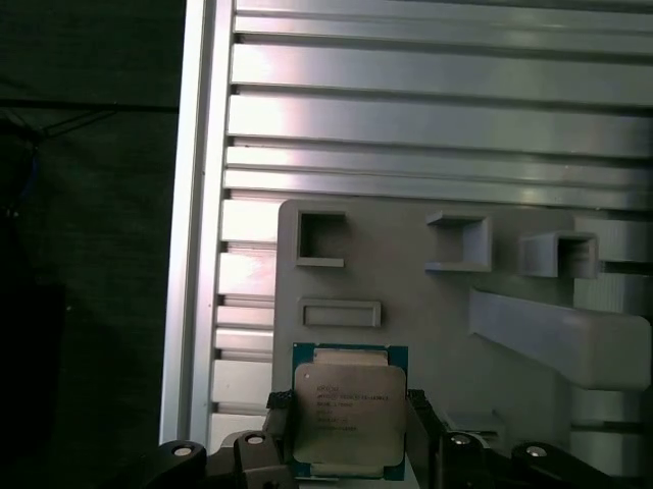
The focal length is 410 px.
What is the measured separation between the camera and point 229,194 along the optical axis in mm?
307

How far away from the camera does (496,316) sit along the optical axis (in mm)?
252

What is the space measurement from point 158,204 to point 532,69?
104.6 centimetres

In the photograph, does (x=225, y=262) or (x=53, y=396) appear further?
(x=53, y=396)

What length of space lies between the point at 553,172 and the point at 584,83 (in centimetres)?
7.3

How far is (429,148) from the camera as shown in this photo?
304 millimetres

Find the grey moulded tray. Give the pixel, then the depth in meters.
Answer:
(429, 326), 0.293 meters

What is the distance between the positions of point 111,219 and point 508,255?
1.126 m

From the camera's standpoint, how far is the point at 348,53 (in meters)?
0.306

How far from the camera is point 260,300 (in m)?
0.302

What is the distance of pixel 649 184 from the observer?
0.302 metres

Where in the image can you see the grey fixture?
(449, 337)

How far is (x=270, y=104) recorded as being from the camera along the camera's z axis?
0.306 metres

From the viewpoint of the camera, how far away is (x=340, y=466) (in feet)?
0.498

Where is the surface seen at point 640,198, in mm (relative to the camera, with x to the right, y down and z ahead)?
(238, -38, 302)

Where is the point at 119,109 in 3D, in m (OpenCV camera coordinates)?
(-0.547, -0.373, 1.073)

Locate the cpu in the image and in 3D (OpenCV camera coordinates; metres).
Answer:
(349, 413), at (0.009, 0.062, 0.152)

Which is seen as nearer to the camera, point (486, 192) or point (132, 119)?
point (486, 192)

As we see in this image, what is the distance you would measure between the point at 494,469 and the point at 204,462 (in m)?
0.077

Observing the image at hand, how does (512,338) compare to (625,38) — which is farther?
(625,38)
